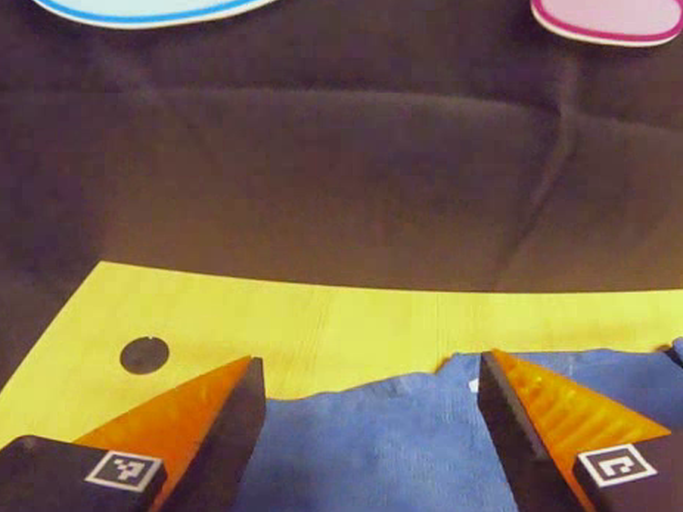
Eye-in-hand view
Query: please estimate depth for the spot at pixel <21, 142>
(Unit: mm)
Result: ~340 mm
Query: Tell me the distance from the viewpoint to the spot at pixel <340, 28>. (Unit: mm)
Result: ~255 mm
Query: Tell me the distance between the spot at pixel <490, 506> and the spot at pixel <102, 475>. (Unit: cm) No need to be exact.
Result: ~32 cm
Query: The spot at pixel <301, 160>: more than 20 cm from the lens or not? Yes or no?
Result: Yes
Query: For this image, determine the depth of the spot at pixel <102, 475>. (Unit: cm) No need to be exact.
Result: ~8 cm
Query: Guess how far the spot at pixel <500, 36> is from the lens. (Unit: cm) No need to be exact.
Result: ~25 cm
